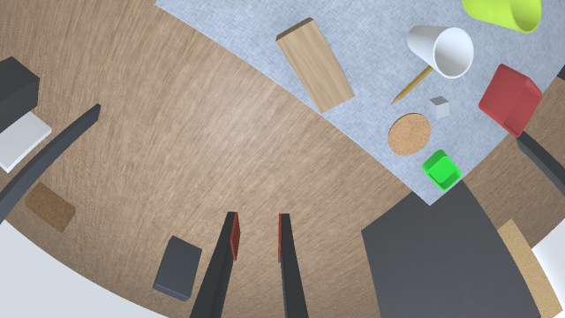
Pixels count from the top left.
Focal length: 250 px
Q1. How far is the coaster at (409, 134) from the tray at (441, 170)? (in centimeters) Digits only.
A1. 13.8

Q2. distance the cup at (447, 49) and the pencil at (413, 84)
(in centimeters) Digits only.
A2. 8.5

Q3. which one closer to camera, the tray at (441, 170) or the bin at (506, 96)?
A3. bin

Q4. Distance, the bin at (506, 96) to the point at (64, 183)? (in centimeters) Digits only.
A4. 273.6

